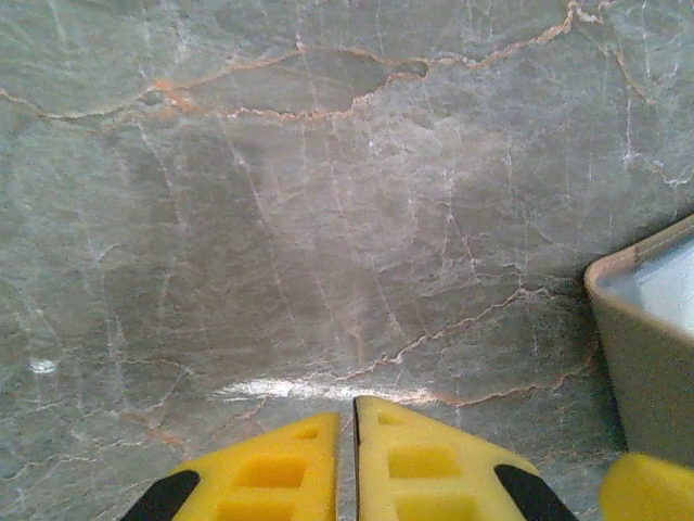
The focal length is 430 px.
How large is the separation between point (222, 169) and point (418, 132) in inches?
2.23

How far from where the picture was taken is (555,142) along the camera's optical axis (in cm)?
14.0

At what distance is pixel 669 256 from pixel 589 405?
0.212ft

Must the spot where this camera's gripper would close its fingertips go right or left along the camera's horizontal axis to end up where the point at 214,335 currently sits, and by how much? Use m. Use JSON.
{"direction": "left", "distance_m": 0.036}

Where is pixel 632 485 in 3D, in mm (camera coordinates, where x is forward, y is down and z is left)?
(90, 48, -62)

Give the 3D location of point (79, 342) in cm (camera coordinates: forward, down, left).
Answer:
(10.7, 2.0, 6.6)

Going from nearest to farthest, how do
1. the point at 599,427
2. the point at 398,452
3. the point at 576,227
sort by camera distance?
the point at 398,452, the point at 576,227, the point at 599,427

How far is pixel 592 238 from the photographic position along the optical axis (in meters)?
0.151

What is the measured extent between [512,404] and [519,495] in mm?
106

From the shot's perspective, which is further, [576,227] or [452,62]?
[576,227]

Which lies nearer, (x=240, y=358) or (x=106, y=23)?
(x=106, y=23)

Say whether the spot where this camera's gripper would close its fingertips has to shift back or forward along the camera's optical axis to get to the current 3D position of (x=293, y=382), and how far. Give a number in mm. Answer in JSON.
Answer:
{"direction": "forward", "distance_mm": 33}

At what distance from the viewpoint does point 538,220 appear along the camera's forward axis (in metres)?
0.143

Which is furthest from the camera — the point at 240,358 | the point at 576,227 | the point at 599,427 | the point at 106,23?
the point at 599,427

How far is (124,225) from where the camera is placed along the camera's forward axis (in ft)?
0.346

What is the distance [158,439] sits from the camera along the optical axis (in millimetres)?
117

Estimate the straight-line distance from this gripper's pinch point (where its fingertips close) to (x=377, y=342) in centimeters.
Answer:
4.1

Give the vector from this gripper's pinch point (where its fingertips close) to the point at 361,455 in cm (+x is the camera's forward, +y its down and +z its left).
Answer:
(-2.6, -0.4, -0.2)

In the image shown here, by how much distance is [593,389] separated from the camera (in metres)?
0.164

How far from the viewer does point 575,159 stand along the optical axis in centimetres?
14.3

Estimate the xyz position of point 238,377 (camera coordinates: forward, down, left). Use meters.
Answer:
(0.121, 0.033, 0.029)

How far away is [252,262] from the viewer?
0.117 m

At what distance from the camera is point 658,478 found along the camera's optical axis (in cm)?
8.6

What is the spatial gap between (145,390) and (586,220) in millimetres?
151

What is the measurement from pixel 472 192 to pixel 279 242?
0.062m

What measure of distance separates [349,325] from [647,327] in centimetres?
8.4

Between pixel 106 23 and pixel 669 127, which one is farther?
pixel 669 127
